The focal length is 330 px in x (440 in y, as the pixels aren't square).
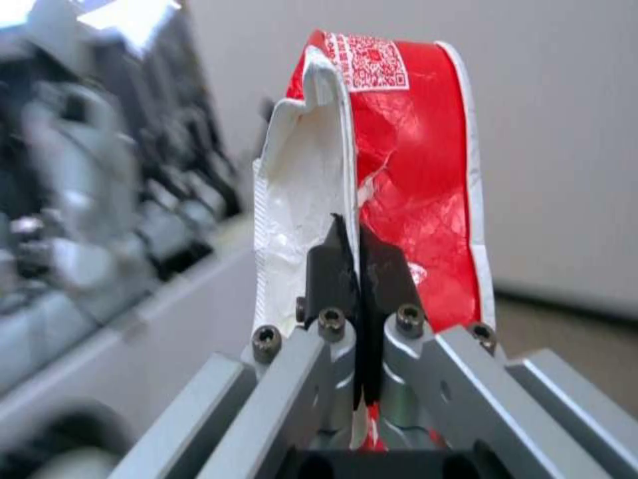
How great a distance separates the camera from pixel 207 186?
1.122 m

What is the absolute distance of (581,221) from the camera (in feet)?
2.585

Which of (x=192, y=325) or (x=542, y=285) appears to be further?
(x=542, y=285)

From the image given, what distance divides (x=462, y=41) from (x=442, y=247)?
85.2 cm

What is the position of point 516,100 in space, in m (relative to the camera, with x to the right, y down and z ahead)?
(0.486, -0.259, 0.802)

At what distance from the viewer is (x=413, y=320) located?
0.088 m

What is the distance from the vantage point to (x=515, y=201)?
34.69 inches

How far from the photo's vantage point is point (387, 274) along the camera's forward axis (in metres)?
0.106

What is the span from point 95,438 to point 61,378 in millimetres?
105

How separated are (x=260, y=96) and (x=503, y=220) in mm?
1103

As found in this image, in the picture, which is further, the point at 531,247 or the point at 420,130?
the point at 531,247

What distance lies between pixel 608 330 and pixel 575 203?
0.834 feet

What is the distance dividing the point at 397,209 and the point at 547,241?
90.0cm

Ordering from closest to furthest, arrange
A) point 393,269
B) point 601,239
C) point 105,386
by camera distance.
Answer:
point 393,269, point 105,386, point 601,239

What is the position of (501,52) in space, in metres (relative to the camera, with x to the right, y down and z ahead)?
(0.443, -0.343, 0.790)

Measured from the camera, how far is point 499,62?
80.0 centimetres

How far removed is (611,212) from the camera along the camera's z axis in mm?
742

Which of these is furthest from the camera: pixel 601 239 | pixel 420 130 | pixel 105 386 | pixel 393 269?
pixel 601 239

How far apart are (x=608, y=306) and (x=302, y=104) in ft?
3.273

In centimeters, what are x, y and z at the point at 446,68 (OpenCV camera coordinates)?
(6.4, -6.5, 16.4)

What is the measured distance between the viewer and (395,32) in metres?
0.957

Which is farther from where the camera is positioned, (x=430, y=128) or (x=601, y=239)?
(x=601, y=239)

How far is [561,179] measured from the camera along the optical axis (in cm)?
79.0
